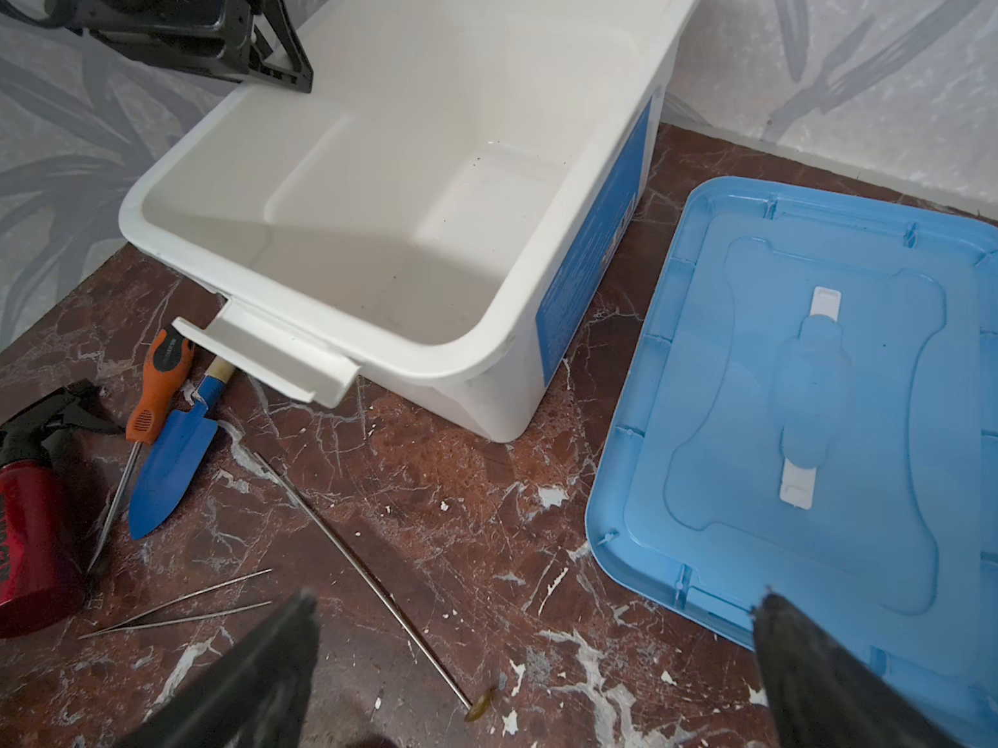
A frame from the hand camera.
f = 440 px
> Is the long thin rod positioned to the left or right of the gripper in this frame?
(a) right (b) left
(b)
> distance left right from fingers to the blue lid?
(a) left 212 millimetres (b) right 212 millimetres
(b)
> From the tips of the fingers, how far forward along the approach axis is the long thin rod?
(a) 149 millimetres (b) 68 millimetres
(a)
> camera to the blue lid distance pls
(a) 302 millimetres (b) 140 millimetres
(a)
